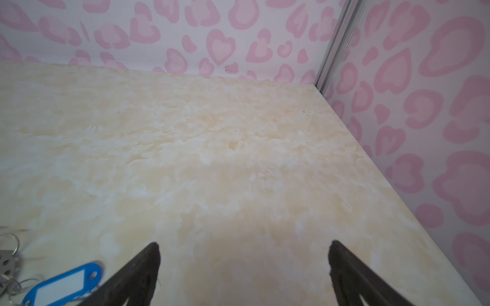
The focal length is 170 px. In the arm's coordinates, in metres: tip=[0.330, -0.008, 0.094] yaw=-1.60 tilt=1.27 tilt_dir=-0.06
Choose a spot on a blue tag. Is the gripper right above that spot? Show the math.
Blue tag: at (63, 288)
Going straight down, the gripper lands at: (232, 287)
Error right in the image ≈ -0.141 m
Error up in the image ≈ -0.002 m
Image right, in the arm's axes = (cos(yaw), sin(yaw)) = (cos(-1.60), sin(-1.60)) = (-0.029, -1.000)
Image up, in the arm's axes = (-sin(yaw), cos(yaw)) = (1.000, -0.029)
Move = error right × image right + error up × image up = -0.141 × (-0.029, -1.000) + (-0.002) × (1.000, -0.029) = (0.002, 0.141) m
Target = tip + move = (0.330, -0.008) + (0.002, 0.141) = (0.332, 0.133) m
Distance to move = √(0.002² + 0.141²) = 0.141 m
Lined up (within 0.02 m)? 0.141 ≥ 0.02, so no
